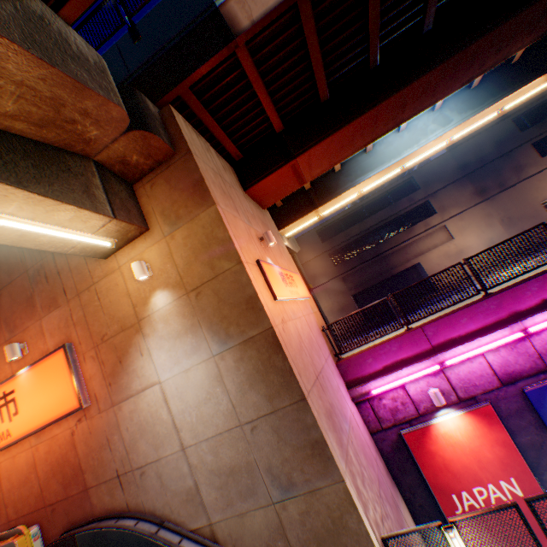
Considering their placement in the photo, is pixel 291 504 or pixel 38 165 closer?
pixel 38 165

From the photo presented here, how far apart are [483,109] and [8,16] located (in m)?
16.5

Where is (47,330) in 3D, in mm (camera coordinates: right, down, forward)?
(-6157, 1548, 7449)

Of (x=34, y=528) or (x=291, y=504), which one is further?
(x=34, y=528)

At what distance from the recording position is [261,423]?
5.46 metres

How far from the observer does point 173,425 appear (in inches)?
239

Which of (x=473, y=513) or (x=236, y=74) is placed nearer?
(x=473, y=513)

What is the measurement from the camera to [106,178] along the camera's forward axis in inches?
241

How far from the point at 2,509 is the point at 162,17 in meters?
13.8

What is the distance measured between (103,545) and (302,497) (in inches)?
175

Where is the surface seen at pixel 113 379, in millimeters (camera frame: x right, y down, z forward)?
(-3896, 2587, 6648)

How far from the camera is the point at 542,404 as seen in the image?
7.38m

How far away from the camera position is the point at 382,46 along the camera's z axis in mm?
8742

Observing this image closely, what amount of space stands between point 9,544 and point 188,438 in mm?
5071

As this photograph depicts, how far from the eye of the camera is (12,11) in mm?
3639

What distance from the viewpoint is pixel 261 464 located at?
17.7ft

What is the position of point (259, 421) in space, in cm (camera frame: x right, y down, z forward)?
(-28, 297, 548)

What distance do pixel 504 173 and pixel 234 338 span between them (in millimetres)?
32074

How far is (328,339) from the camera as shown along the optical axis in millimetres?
9727

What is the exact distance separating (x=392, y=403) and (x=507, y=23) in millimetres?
11672

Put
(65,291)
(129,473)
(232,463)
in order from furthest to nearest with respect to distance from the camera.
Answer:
(65,291) → (129,473) → (232,463)

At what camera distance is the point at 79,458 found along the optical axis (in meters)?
6.77

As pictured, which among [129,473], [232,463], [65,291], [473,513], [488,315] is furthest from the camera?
[488,315]
